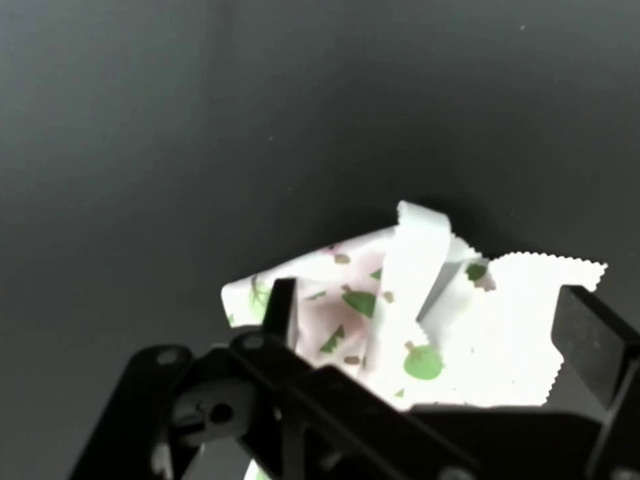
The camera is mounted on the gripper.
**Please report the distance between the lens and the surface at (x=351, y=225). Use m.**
0.17 m.

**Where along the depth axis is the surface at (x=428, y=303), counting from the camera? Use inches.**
6 in.

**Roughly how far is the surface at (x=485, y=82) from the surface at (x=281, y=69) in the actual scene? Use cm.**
6 cm.

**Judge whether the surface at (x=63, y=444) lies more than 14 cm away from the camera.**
Yes.

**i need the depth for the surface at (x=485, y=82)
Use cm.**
15 cm.

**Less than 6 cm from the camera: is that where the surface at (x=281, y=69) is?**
No.

